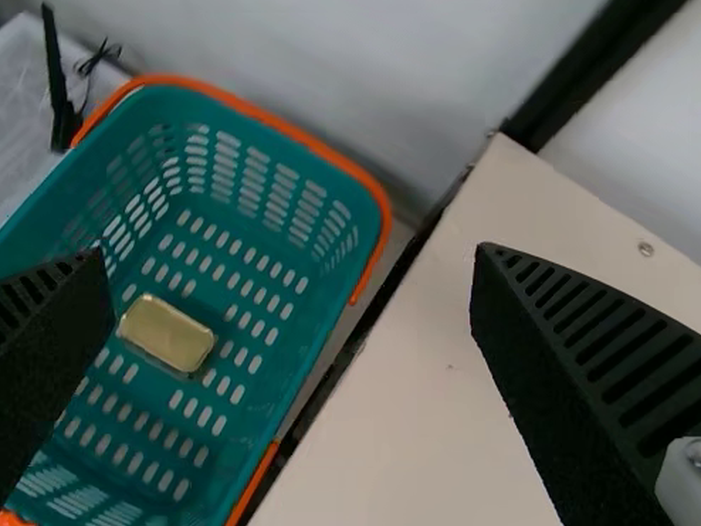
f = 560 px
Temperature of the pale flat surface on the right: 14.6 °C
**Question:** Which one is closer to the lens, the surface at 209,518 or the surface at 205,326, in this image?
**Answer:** The surface at 209,518.

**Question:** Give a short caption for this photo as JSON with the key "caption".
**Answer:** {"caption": "A teal plastic basket holding one gold-coloured item, seen between dark gripper fingers"}

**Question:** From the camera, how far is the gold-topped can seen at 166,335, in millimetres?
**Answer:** 554 millimeters.

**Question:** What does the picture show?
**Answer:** A robot gripper's view looking down on a teal, orange-rimmed plastic basket with a rounded rectangular gold item inside, next to a pale flat surface.

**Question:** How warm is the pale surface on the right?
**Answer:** 14.6 °C

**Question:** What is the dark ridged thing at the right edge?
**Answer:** A gripper finger

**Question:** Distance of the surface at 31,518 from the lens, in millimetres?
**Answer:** 359 millimeters.

